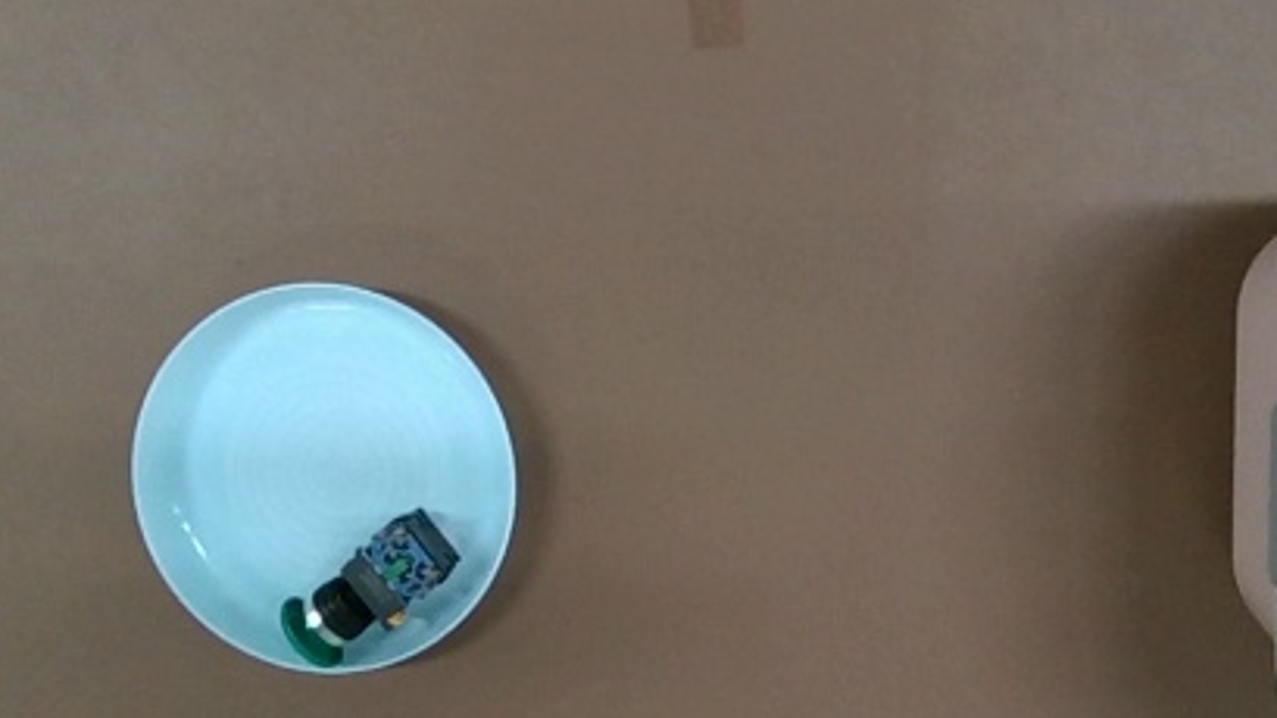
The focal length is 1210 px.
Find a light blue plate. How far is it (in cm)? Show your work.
Location: (313, 410)
Edges: (132, 479), (513, 479)
Size in the image = 513 - 132 = 381 px
Actual size ≈ 18.2 cm
Depth = focal length × actual size / size in the image = 1210 × 18.2 / 381 = 57.8 cm
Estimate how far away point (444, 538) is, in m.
0.571
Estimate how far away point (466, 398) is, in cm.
56.6
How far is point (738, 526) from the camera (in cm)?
56.6
